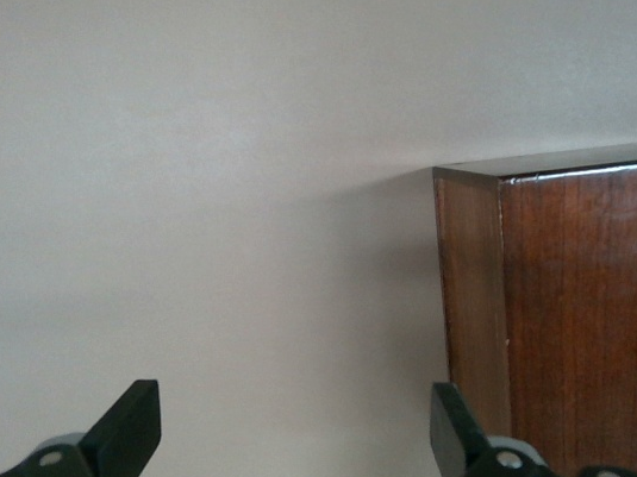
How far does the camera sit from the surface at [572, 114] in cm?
Looks like 48.7 cm.
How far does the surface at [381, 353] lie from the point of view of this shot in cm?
Its depth is about 54.5 cm.
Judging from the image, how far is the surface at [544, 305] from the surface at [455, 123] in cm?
25.0 cm or so.
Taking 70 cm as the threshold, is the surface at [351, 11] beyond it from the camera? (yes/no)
no
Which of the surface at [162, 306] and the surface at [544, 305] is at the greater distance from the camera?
Looks like the surface at [162, 306].
